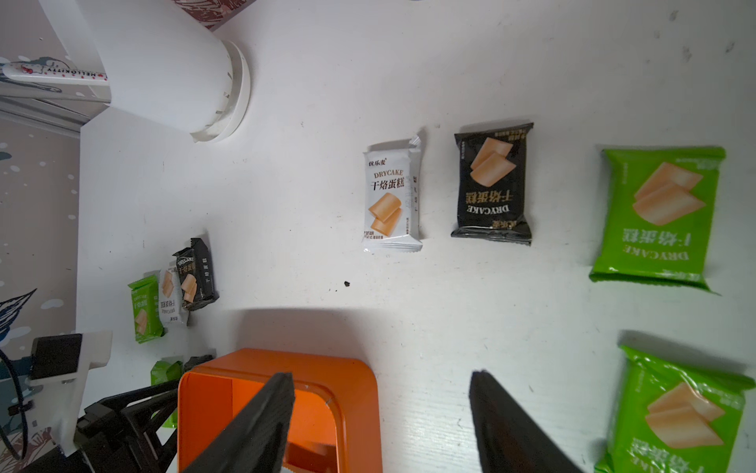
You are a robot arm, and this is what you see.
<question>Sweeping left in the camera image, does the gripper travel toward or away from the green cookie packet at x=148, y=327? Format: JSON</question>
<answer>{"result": "toward"}</answer>
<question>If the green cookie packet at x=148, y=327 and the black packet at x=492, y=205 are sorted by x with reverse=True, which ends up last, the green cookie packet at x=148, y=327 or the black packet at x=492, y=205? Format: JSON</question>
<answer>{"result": "the green cookie packet"}</answer>
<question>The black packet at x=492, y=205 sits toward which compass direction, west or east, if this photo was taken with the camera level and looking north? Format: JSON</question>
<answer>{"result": "east"}</answer>
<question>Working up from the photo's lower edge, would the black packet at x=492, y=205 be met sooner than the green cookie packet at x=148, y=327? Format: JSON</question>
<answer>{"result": "no"}</answer>
